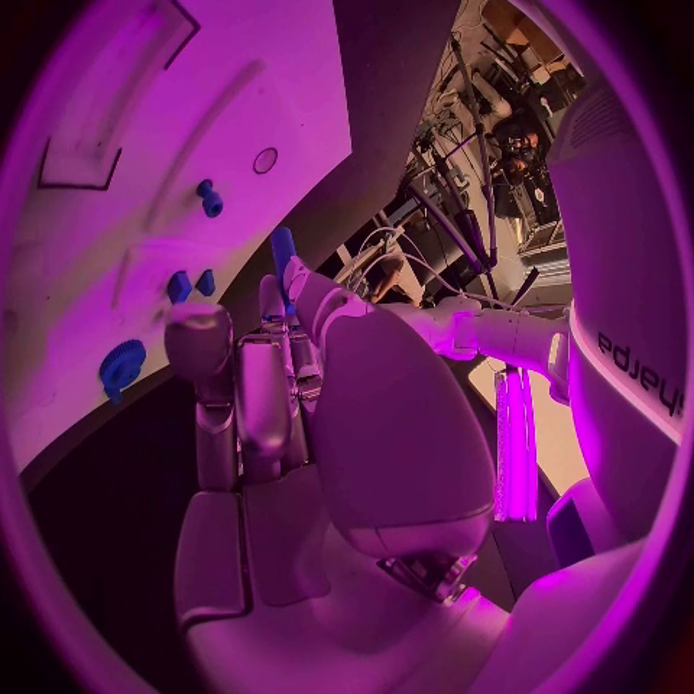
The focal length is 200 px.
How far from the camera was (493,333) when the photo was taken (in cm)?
32.3

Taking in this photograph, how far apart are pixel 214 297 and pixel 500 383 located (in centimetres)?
76.8

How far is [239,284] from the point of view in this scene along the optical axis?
28.9 centimetres

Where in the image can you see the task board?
(174, 190)

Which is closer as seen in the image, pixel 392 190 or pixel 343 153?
pixel 343 153

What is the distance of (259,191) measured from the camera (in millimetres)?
148

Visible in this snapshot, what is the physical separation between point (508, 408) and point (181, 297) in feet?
2.524

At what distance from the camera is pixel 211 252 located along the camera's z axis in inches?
6.37

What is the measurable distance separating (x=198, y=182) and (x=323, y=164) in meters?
0.143

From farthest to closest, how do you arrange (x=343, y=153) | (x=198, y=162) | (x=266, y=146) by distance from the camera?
1. (x=343, y=153)
2. (x=266, y=146)
3. (x=198, y=162)

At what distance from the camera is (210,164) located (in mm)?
87

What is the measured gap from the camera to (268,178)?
14.3 centimetres

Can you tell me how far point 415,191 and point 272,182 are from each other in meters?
0.515

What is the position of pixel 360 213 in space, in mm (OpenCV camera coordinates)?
(48, -272, 451)

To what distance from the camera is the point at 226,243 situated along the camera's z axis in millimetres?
172

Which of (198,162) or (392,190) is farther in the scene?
(392,190)

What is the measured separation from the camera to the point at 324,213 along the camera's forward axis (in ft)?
1.020

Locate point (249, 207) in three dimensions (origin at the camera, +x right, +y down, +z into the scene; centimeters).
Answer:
(-8.8, -10.6, 15.5)
